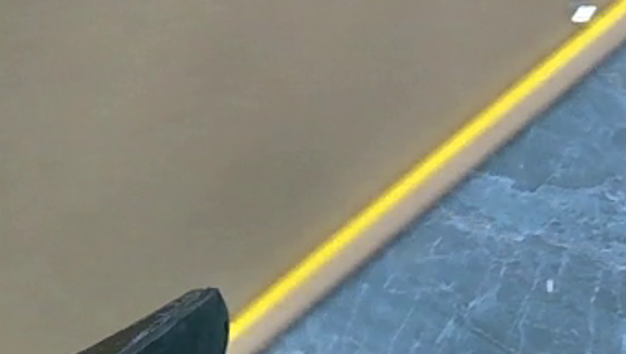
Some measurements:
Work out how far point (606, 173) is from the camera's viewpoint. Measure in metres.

Somewhere near 0.335 m.

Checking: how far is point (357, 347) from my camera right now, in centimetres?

The depth is 32.5 cm.

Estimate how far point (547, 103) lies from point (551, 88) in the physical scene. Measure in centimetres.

Around 0.7 cm.

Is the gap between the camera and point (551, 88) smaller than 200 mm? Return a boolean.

false

